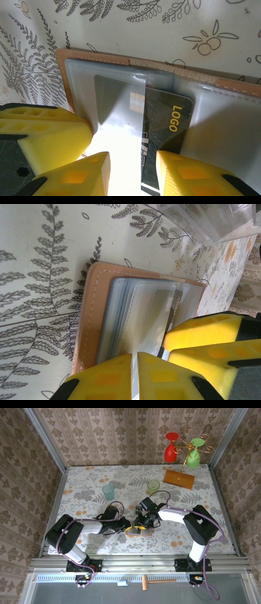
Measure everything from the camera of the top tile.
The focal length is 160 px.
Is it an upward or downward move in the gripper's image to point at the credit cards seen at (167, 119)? up
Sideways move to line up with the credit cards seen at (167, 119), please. 0.017 metres to the right
